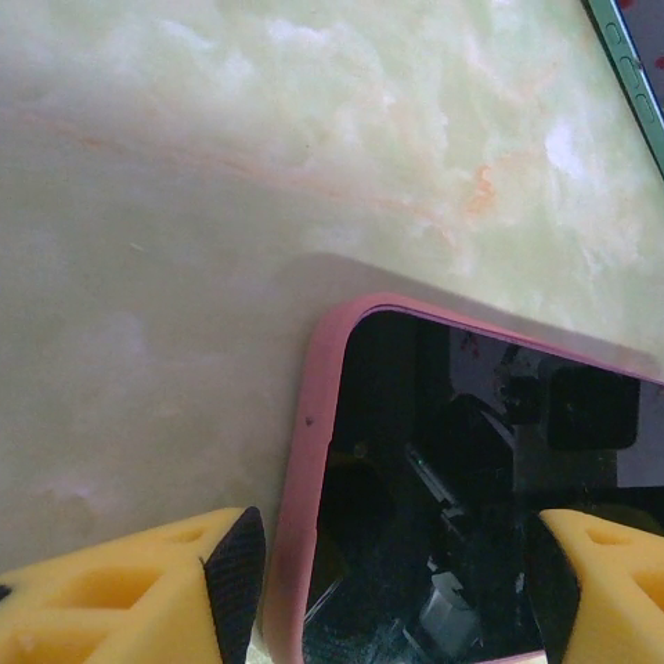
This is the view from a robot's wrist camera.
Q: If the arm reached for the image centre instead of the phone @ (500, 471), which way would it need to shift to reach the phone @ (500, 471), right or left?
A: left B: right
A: B
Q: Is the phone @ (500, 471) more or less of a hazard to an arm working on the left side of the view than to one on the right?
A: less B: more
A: A
